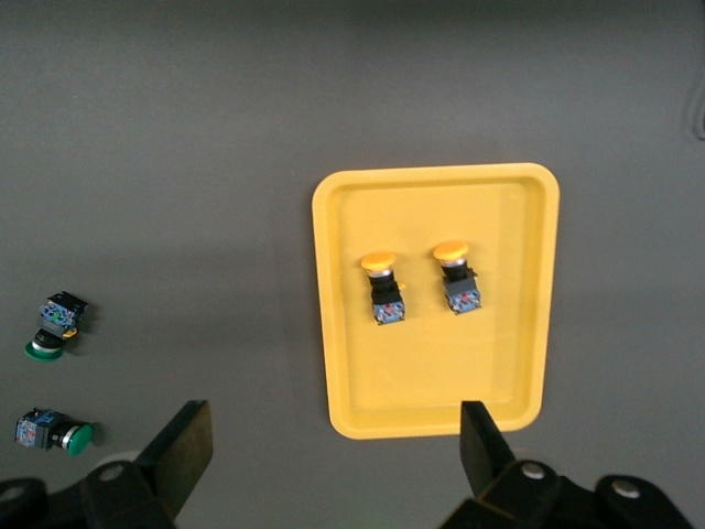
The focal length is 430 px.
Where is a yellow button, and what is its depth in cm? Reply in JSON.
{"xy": [378, 261], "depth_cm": 47.8}
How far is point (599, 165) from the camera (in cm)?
47.9
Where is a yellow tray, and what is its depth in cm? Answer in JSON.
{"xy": [400, 377], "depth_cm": 55.0}
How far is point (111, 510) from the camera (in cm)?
8.7
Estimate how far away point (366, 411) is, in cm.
56.0
